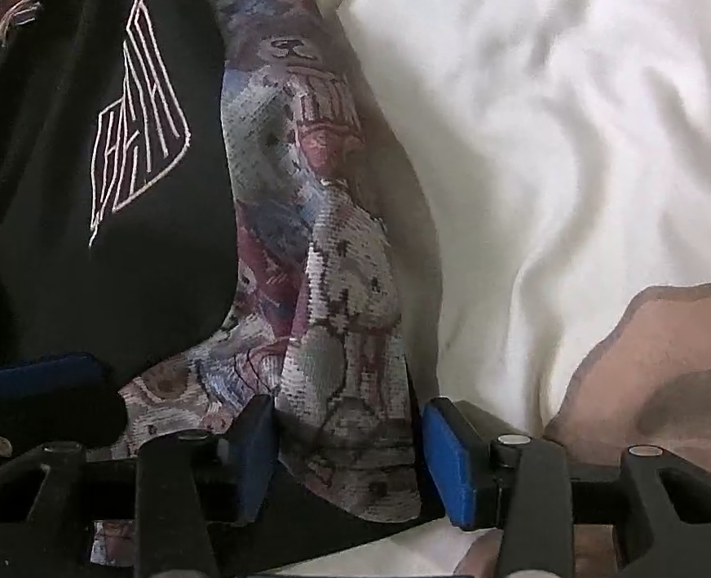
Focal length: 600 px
- Which of the bear-print garment seen at column 319, row 236 and pixel column 221, row 237 is the camera farther from?
- pixel column 221, row 237
- The cream printed bedsheet seen at column 612, row 81: less than 0.07m from camera?
- no
- How far is pixel column 570, row 304 from where the picture was taken?
- 0.153m
- Determine whether pixel column 554, row 190 is positioned farther from the camera than pixel column 695, row 153.
- yes
- How far away from the viewer does pixel column 378, row 169 sit?
- 0.193m
- Work out which of pixel column 476, row 6 and pixel column 688, row 120 is closer to the camera.
- pixel column 688, row 120
- How far are the bear-print garment seen at column 319, row 236 and the cream printed bedsheet seen at column 612, row 81 from each other?
- 0.094m
